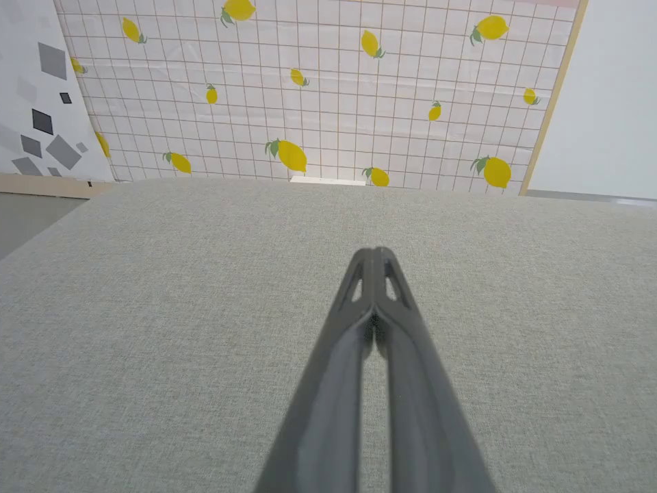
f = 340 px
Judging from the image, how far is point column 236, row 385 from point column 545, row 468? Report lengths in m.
0.196 meters
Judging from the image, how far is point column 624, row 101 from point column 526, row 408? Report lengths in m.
1.169 meters
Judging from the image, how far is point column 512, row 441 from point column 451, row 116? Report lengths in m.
0.836 meters
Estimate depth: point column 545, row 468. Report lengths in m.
0.181 meters
